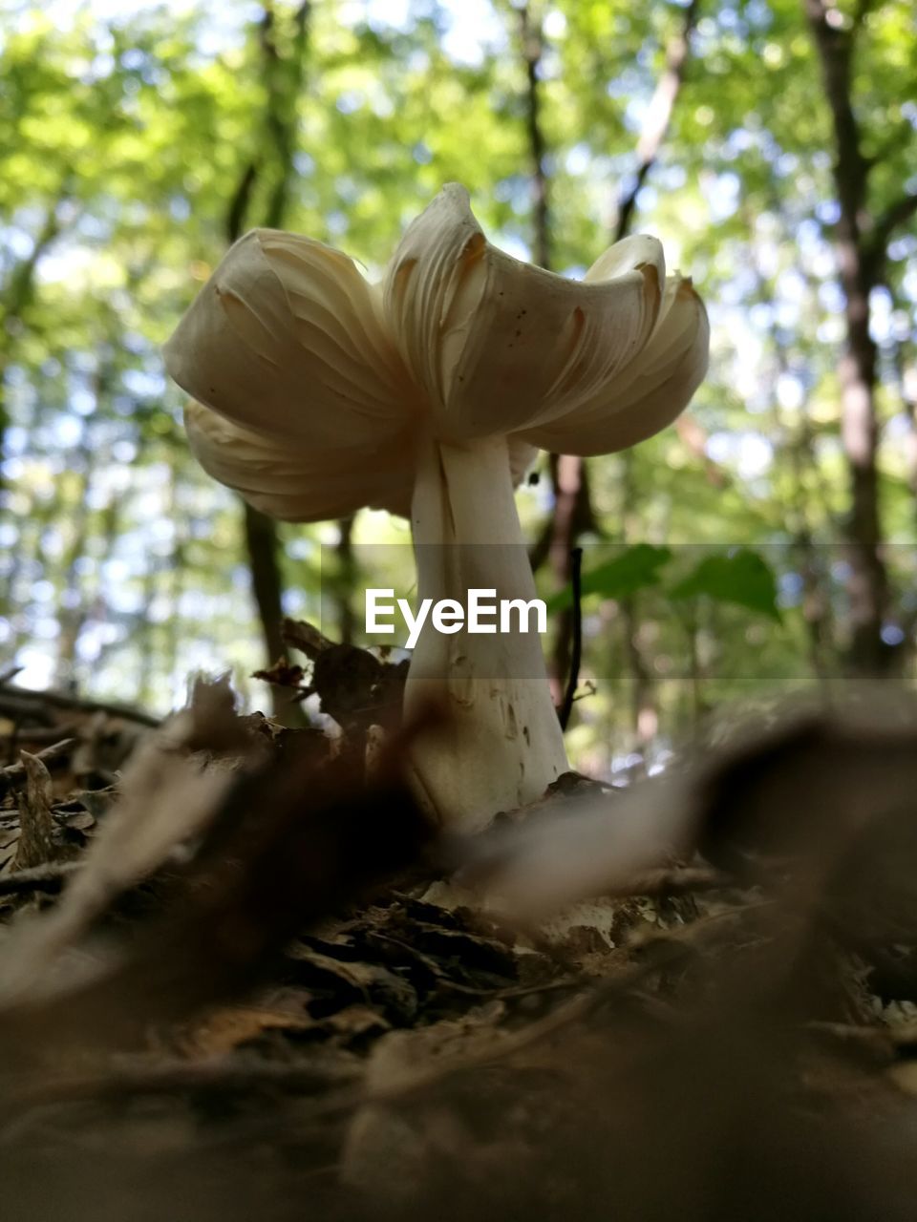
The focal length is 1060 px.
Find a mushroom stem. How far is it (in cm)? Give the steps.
Location: (467, 663)
Endpoints: (463, 444), (489, 821)
Size in pixels = √((489 - 463)² + (821 - 444)²) = 378 px
Real size ≈ 6.2 cm
Depth = focal length × real size / size in pixels = 1060 × 6.2 / 378 = 17.4 cm
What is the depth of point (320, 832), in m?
0.088
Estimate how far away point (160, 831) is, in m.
0.091
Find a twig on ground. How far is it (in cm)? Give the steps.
Location: (576, 638)
Endpoints: (565, 728), (580, 548)
Size in pixels = √((580 - 565)² + (728 - 548)²) = 181 px
Real size ≈ 3.2 cm
Depth = focal length × real size / size in pixels = 1060 × 3.2 / 181 = 18.7 cm
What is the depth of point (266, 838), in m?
0.087
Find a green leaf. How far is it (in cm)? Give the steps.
Location: (618, 576)
Endpoints: (546, 605), (671, 553)
Size in pixels = √((671 - 546)² + (605 - 553)²) = 135 px
Real size ≈ 3.1 cm
Depth = focal length × real size / size in pixels = 1060 × 3.1 / 135 = 24.3 cm
